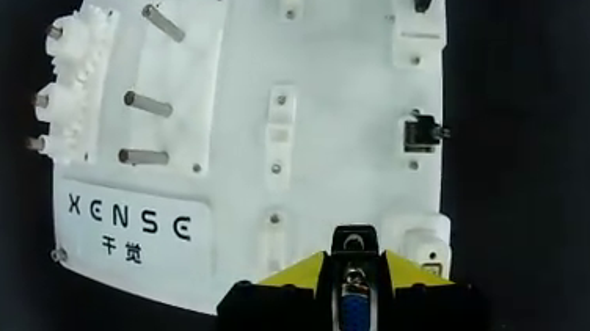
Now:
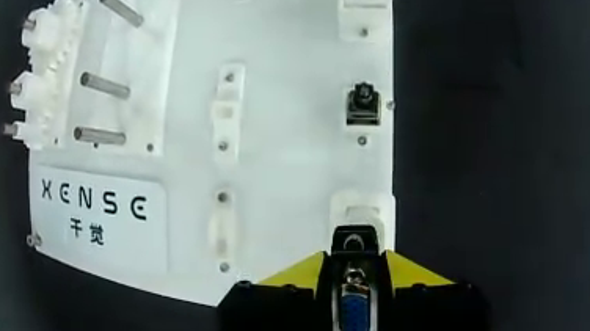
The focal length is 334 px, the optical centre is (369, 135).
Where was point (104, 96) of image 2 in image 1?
[143, 113]
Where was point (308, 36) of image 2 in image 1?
[361, 62]
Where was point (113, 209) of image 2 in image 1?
[153, 228]
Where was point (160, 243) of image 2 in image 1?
[206, 264]
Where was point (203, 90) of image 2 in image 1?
[251, 111]
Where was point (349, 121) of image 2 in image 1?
[406, 149]
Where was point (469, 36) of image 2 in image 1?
[511, 65]
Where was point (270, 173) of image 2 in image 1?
[324, 196]
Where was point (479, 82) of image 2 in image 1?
[519, 109]
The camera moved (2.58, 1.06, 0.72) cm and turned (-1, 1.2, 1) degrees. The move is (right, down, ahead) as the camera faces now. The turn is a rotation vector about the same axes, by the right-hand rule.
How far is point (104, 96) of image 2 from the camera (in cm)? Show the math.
Match in image 1: (143, 113)
Lens distortion: too large to triangulate
Estimated depth ≈ 17.0 cm
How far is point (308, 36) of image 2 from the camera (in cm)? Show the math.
Match in image 1: (361, 62)
Lens distortion: small
Without the rotation = (361, 62) rotated by (1, -1.2, -1) degrees = (353, 56)
Disparity in x = 353 - 308 = 45 px
Pixels from centre = 353 - 369 = -16 px
Depth = (focal length × move right - pixels from centre × move ahead) / disparity = (334 × 2.58 - (-16) × 0.72) / 45 = (861.72 - (-11.52)) / 45 = 873.24 / 45 = 19.4 cm
